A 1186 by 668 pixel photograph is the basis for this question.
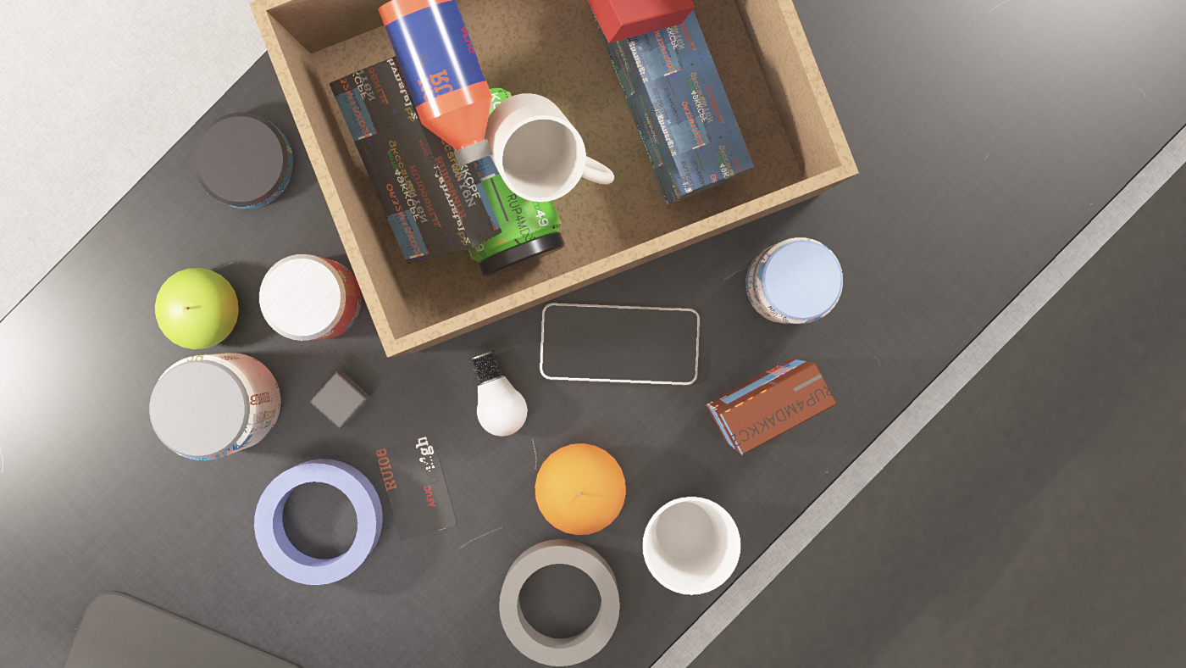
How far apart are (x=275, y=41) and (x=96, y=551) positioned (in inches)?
20.75

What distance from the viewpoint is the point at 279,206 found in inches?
61.53

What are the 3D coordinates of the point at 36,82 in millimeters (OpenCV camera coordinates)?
(-778, -351, 2378)

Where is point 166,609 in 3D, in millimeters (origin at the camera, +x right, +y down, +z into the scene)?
(-392, 253, 1565)

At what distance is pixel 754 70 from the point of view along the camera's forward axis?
156.0 centimetres

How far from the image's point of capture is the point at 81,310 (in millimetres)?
1563

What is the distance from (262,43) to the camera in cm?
237.9

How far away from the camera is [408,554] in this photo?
5.135ft

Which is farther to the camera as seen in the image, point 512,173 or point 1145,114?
point 1145,114

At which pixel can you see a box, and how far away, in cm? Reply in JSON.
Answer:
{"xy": [412, 167], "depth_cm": 145.8}

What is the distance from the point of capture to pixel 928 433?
2.321 m

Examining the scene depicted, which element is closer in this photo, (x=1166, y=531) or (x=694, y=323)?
(x=1166, y=531)

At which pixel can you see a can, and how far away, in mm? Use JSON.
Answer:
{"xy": [243, 160], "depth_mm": 1527}

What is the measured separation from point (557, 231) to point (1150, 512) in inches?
21.90

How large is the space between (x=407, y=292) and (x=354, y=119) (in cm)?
17.2

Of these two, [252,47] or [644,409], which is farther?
[252,47]

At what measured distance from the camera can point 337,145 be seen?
1482 mm

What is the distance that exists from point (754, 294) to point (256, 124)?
18.55 inches

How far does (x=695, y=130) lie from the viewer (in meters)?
1.481
